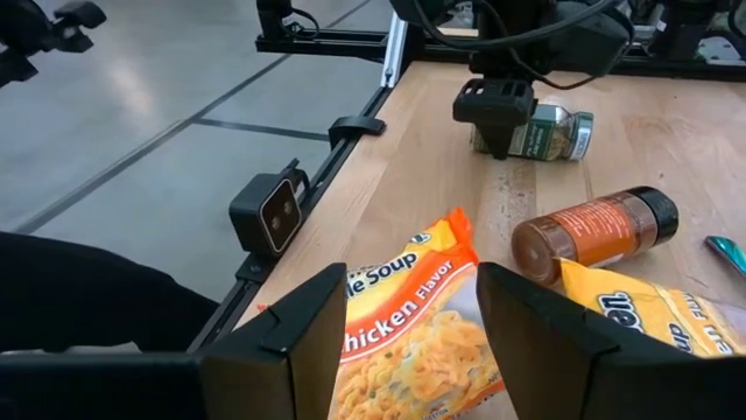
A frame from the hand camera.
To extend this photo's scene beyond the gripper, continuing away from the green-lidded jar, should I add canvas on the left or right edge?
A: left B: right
A

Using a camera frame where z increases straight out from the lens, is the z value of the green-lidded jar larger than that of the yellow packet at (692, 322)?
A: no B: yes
B

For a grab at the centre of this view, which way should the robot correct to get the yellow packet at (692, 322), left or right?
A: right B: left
A

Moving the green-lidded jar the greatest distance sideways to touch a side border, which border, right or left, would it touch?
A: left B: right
A

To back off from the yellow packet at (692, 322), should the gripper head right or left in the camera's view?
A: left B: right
A

